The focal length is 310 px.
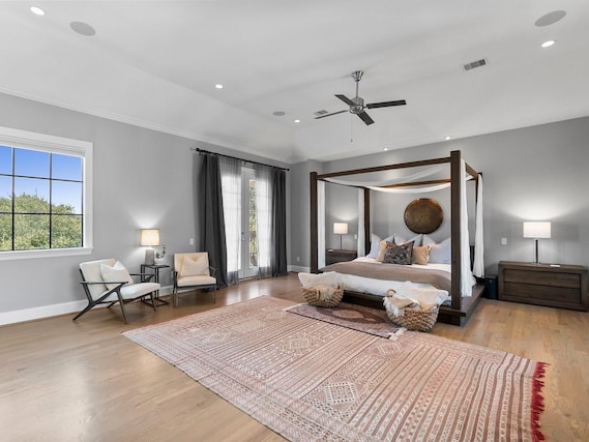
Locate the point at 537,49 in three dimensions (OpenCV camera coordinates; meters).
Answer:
(3.06, -2.16, 3.95)

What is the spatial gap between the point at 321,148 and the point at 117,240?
15.4 ft

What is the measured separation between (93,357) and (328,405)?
2313 millimetres

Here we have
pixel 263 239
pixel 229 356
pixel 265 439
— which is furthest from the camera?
pixel 263 239

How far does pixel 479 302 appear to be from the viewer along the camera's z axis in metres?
5.02

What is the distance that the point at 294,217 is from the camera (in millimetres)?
8129

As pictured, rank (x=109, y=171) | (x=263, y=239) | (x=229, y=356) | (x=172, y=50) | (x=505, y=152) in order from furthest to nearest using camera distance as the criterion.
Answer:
1. (x=263, y=239)
2. (x=505, y=152)
3. (x=109, y=171)
4. (x=172, y=50)
5. (x=229, y=356)

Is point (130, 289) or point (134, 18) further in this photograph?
point (130, 289)

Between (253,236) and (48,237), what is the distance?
12.6 feet

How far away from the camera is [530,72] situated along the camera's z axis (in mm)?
4445

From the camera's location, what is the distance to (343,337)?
11.3 feet

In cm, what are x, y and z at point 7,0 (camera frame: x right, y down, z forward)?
(-278, -214, 287)

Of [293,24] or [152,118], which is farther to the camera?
[152,118]

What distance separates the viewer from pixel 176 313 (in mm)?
4418

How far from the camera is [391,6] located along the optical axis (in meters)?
3.02

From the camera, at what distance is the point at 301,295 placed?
553 centimetres

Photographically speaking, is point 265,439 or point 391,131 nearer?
point 265,439

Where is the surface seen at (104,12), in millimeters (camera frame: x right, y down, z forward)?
(-1937, -2114, 3044)

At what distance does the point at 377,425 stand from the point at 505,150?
552cm

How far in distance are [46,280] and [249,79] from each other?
4.04m

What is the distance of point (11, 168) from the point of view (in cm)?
396

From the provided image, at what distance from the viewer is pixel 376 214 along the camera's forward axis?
23.2ft

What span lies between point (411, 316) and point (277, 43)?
3.59 m
